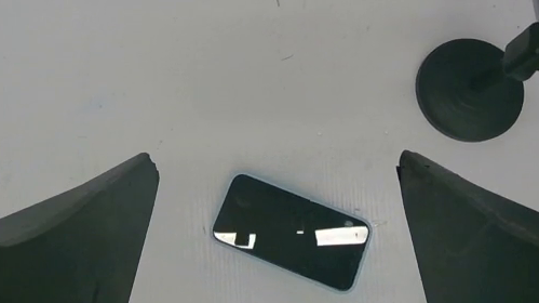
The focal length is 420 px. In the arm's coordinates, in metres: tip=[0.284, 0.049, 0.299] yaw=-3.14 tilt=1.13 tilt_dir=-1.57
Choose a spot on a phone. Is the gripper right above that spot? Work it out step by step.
Phone: pixel (292, 232)
Going straight down, the gripper lands at: (281, 195)
Gap right in the picture ≈ 0.011 m
Gap up in the picture ≈ -0.034 m
Picture right, in the arm's axes = (cos(yaw), sin(yaw)) = (cos(-3.14), sin(-3.14)) = (-1.000, -0.002)
Picture up, in the arm's axes = (-sin(yaw), cos(yaw)) = (0.002, -1.000)
Move = gap right × picture right + gap up × picture up = 0.011 × (-1.000, -0.002) + (-0.034) × (0.002, -1.000) = (-0.011, 0.034) m
Target = tip + move = (0.284, 0.049) + (-0.011, 0.034) = (0.273, 0.083) m
Distance to move = √((-0.011)² + 0.034²) = 0.036 m
Lined up (within 0.02 m)? 0.036 ≥ 0.02, so no
